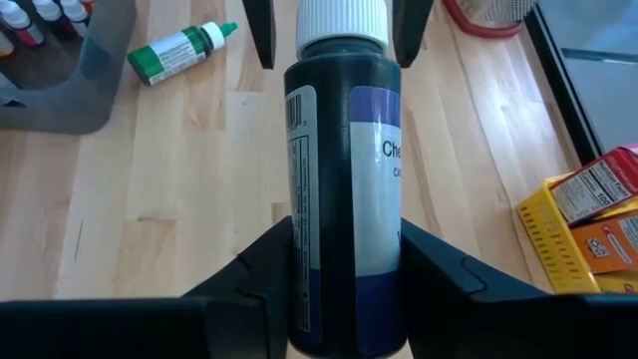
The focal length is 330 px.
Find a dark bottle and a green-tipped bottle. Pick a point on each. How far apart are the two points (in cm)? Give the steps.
Dark bottle: at (342, 79), depth ≈ 8.0 cm
Green-tipped bottle: at (164, 58), depth ≈ 32.3 cm
Gap in the image plane ≈ 18.4 cm
Depth gap = 32.3 − 8.0 = 24.3 cm
Straight-line distance = √(gap in the image plane² + depth gap²) = √(18.4² + 24.3²) = 30.5 cm
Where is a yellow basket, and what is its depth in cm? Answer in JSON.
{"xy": [565, 265], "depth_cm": 32.2}
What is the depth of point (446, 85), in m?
0.422
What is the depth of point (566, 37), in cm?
186.9
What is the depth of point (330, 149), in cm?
8.0
